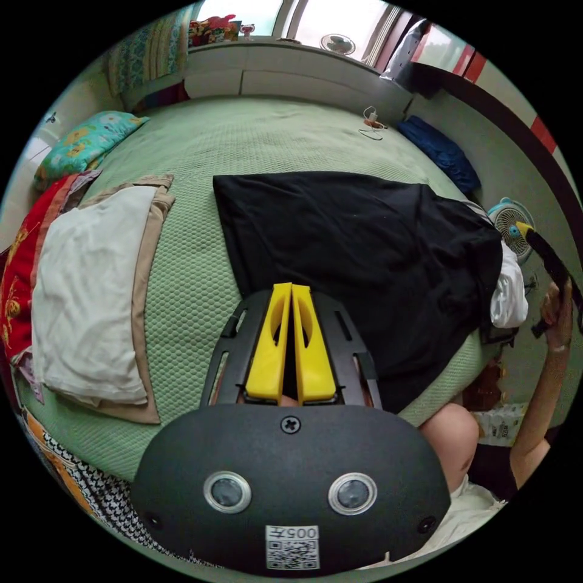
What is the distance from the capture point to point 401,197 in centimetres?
33.8

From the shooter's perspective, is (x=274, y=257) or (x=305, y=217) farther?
(x=305, y=217)

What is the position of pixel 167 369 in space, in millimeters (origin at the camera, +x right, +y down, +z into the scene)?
(-152, 87, 161)

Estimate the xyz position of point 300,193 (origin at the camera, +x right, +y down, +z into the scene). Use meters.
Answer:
(0.013, -0.181, 0.269)

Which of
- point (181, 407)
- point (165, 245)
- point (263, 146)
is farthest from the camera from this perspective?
point (263, 146)

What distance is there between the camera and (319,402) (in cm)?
6.2

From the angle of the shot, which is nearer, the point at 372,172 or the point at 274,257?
the point at 274,257

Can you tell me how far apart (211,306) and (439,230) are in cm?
51.2

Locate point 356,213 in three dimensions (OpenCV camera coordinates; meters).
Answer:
(0.116, -0.152, 0.280)

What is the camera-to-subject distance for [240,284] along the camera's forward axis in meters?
0.200

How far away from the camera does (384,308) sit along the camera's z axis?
233 mm

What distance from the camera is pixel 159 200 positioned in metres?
0.197

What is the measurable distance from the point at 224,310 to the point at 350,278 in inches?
6.80

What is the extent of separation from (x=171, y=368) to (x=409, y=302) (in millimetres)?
354

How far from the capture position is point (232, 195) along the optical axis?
23.4 cm

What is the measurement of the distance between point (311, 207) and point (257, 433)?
0.974ft

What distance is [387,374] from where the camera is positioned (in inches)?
8.00

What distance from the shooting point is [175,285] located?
0.186 meters

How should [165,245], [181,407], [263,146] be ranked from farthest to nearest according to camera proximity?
1. [263,146]
2. [165,245]
3. [181,407]

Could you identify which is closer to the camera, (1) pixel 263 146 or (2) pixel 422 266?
(2) pixel 422 266

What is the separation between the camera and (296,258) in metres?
0.229

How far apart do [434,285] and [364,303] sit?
16.7cm

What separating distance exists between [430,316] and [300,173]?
0.359 metres
